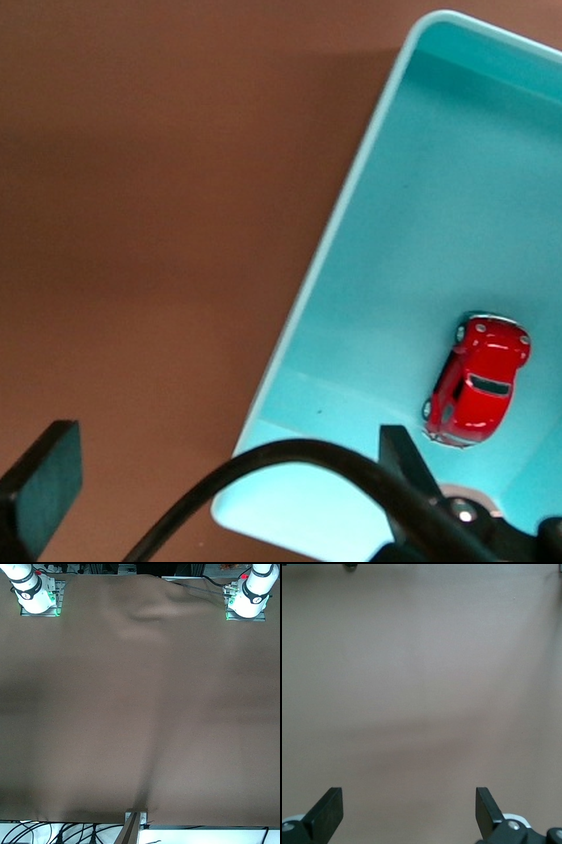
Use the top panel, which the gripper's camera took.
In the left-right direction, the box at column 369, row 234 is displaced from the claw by 8.1 cm to the right.
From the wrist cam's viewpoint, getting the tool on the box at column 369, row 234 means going up.
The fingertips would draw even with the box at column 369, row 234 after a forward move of 18.4 cm.
